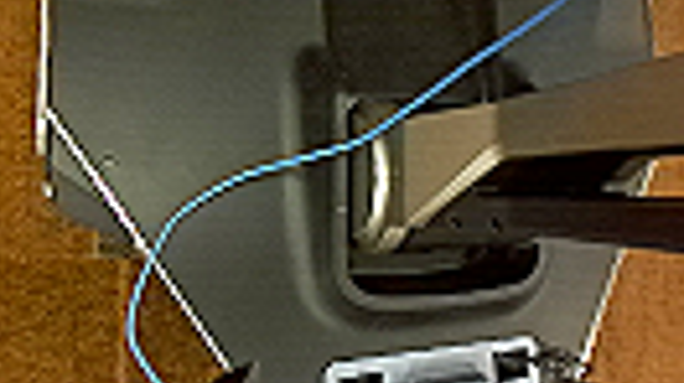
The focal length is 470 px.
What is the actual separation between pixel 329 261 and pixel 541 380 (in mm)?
250

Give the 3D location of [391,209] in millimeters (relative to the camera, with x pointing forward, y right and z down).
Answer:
(339, 35, 13)

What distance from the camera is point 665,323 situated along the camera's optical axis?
3.269 feet

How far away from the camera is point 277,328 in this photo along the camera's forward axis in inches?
15.49

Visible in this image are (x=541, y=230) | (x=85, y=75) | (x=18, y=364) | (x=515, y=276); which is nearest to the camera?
(x=541, y=230)

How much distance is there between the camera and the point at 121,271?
0.647 m

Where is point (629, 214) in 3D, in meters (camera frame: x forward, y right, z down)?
(0.203, 0.121, 0.010)

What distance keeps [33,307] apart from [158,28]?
453 millimetres

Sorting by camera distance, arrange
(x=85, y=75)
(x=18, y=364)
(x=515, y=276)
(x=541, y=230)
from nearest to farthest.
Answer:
(x=541, y=230) < (x=85, y=75) < (x=515, y=276) < (x=18, y=364)

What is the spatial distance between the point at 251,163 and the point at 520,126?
0.729 feet

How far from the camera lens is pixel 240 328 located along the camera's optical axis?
1.258 feet

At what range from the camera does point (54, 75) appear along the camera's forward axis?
0.352 m

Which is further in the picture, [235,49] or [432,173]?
[235,49]

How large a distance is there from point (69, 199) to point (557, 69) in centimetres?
50.3

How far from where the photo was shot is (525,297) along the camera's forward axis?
47.7 cm

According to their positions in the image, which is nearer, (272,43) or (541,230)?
(541,230)

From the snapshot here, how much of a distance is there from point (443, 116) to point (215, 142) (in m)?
0.192

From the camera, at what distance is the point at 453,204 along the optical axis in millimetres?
298

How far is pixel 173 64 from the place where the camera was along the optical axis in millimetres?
380

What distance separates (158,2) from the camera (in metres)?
0.380

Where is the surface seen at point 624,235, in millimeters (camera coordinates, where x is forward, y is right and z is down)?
(206, 121, 19)

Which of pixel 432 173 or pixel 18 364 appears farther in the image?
pixel 18 364

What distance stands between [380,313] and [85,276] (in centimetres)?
44.0
